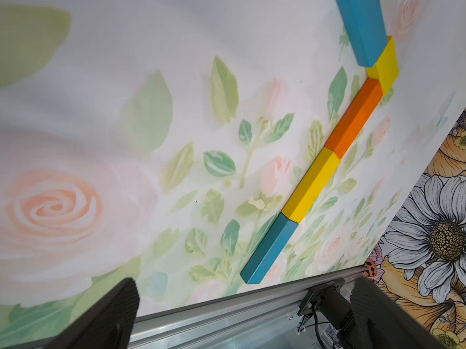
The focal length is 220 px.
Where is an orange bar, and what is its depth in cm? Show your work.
Position in the image: (369, 96)
Endpoints: (333, 151), (379, 81)
Span in pixels = √((379 - 333)² + (151 - 81)²) = 84 px
True span ≈ 8.9 cm
Depth = focal length · true span / span in pixels = 220 · 8.9 / 84 = 23.3 cm
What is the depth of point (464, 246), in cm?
62.0
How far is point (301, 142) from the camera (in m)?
0.228
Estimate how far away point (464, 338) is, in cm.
58.5
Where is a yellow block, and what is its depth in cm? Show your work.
Position in the image: (326, 161)
Endpoints: (289, 219), (333, 152)
Span in pixels = √((333 - 289)² + (219 - 152)²) = 80 px
True span ≈ 8.8 cm
Depth = focal length · true span / span in pixels = 220 · 8.8 / 80 = 24.2 cm
